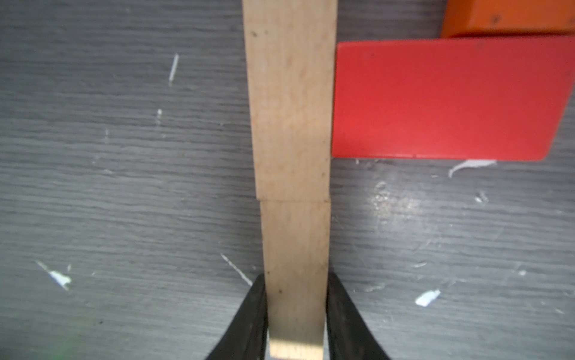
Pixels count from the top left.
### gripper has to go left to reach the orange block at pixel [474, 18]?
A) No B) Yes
A) No

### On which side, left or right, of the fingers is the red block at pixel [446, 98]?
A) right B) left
A) right

